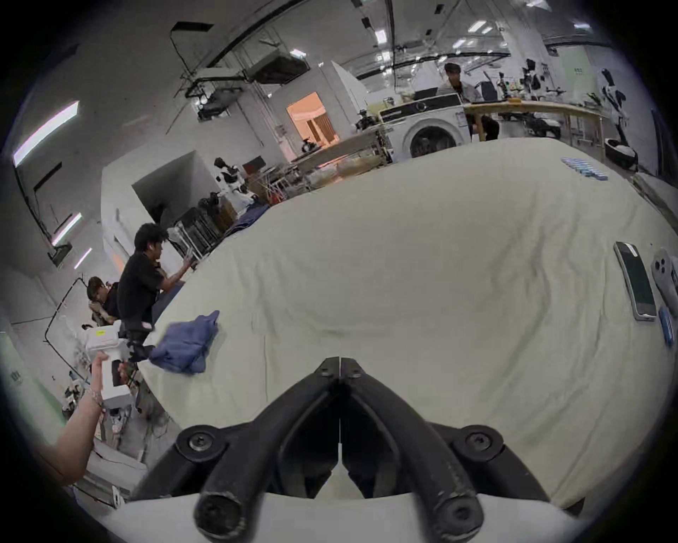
(1) What distance separates point column 251, row 119 from the camera, in inches?
Solution: 178.6
(2) How far back from the lens is point column 331, row 246, in inches?
Solution: 19.3
(3) point column 438, row 260 further from lens than point column 214, row 127
Answer yes or no.
Solution: no
(4) Distance of point column 506, row 304 from the lens, in inches?
Solution: 8.0
(5) In this picture, how far from the camera is point column 377, row 268, in inches?
Solution: 14.4
